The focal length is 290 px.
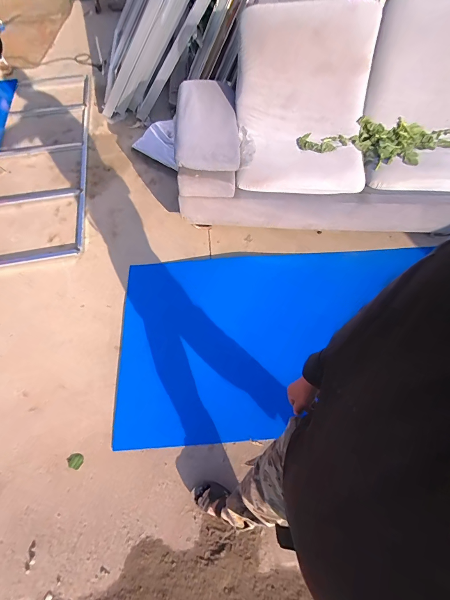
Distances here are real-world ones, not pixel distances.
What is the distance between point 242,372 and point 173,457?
486mm

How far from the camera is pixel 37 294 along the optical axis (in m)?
1.609

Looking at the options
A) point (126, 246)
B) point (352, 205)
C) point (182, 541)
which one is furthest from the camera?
point (126, 246)

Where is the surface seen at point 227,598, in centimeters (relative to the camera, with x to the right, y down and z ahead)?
(0.8, 105.8, 102.2)

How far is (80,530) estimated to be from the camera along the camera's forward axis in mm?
1131

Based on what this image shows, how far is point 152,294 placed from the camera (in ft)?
5.361

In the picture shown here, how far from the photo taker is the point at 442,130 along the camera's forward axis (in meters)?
1.417

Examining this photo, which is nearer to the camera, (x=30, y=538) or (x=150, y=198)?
(x=30, y=538)

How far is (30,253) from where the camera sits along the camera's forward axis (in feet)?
5.829

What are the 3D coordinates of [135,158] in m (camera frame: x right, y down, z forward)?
(-0.700, -1.104, 2.223)

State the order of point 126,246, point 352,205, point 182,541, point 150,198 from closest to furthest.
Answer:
point 182,541 → point 352,205 → point 126,246 → point 150,198

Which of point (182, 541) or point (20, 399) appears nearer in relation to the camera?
point (182, 541)

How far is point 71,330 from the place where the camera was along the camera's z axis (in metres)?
1.523

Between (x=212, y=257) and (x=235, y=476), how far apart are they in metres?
1.149

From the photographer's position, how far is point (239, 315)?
1852 mm

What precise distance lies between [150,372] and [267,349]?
2.518 ft

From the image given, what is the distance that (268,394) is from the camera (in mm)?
1379

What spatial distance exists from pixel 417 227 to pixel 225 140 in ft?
3.765

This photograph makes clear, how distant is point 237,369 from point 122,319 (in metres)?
0.689

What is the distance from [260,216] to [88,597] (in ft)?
5.927

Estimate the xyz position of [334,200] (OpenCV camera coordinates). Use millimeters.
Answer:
(579, -531, 1536)

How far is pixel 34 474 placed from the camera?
1215mm

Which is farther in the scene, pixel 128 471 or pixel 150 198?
pixel 150 198
